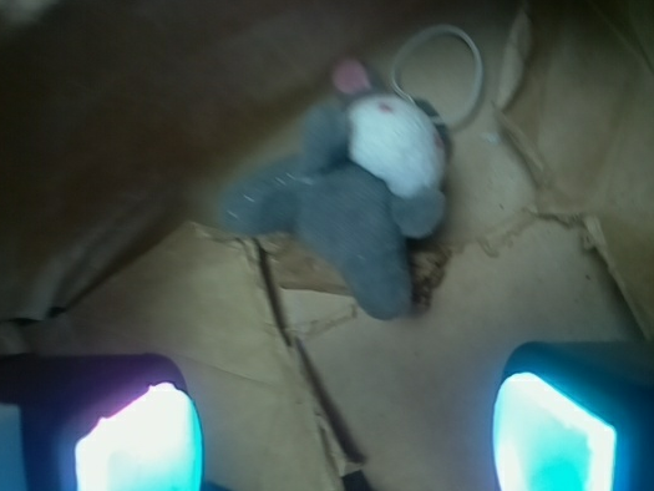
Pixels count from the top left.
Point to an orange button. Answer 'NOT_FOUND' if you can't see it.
NOT_FOUND
